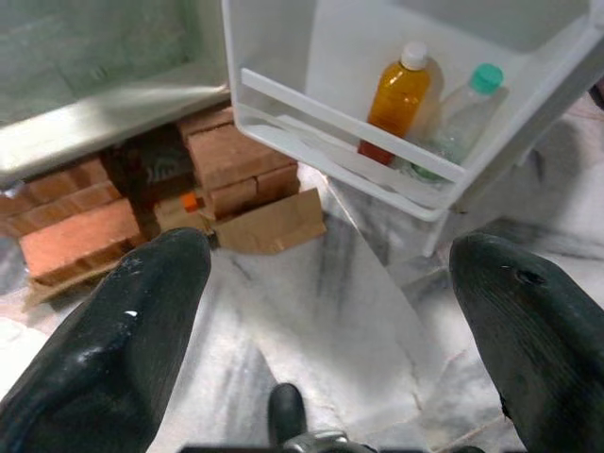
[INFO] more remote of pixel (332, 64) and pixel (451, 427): pixel (451, 427)
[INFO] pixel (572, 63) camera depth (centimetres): 30.6
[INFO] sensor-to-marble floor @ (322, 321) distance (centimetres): 77.4
